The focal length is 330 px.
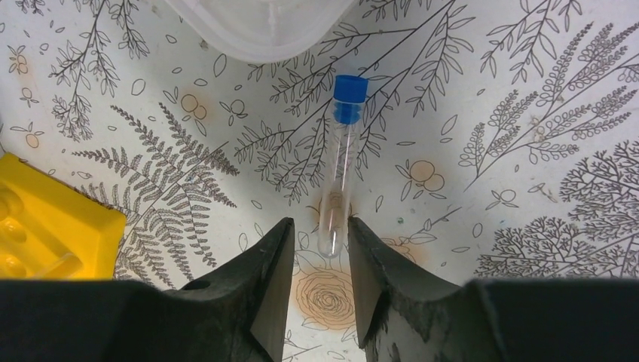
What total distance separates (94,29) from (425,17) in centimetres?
14.3

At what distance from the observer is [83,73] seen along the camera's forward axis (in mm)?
156

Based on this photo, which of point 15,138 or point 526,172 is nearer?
point 526,172

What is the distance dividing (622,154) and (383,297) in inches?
4.74

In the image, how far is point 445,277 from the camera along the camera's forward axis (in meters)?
0.16

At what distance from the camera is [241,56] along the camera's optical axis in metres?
0.13

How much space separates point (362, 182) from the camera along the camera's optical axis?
5.79 inches

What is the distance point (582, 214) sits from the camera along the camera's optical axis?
0.13 m

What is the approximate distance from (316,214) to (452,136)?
0.07 metres

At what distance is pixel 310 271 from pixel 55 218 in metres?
0.15

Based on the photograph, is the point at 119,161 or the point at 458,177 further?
the point at 119,161

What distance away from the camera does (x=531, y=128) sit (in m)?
0.12

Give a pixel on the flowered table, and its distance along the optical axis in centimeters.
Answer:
(482, 250), 14.7 centimeters

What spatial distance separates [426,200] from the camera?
144 mm

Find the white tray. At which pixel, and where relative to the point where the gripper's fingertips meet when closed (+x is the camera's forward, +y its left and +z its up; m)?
[257, 23], offset (-0.026, 0.024, 0.080)

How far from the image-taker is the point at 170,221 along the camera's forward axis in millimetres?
182

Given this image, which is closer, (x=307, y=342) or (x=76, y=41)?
(x=76, y=41)

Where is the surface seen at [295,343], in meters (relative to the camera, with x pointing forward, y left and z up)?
(0.200, 0.017, -0.098)

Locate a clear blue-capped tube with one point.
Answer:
(340,161)

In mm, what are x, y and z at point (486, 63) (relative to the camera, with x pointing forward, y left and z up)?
(118, -60, 44)
